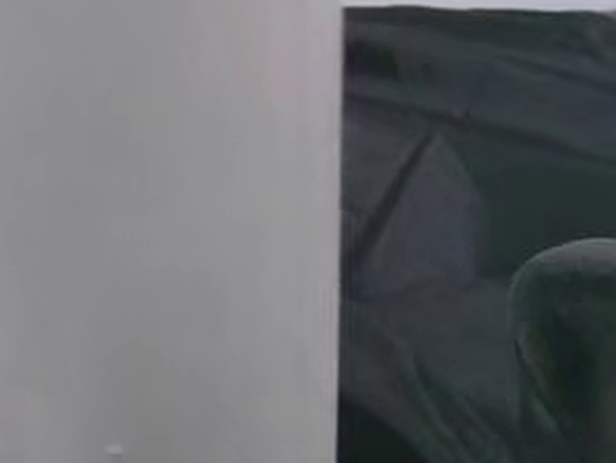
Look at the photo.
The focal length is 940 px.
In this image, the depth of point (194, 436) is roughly 56 mm.
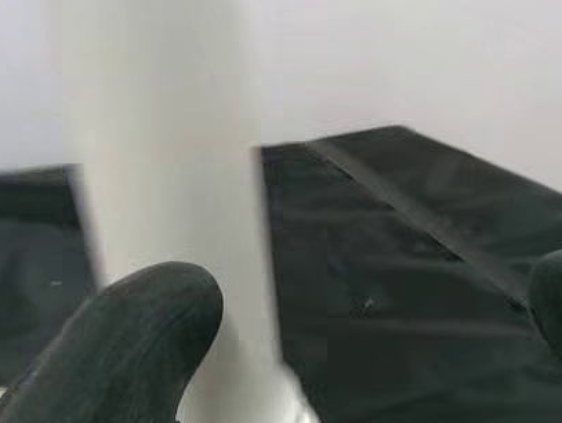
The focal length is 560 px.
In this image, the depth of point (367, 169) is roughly 412 mm.
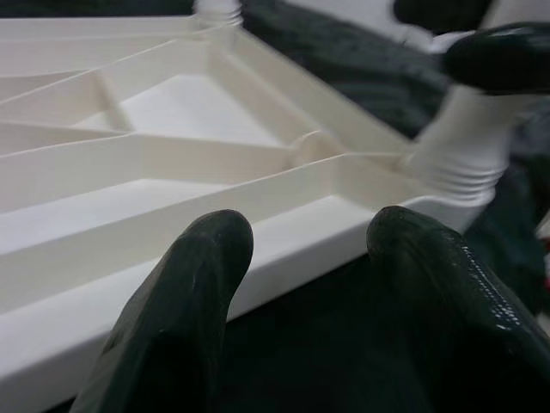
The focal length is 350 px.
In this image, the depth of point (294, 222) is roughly 191 mm.
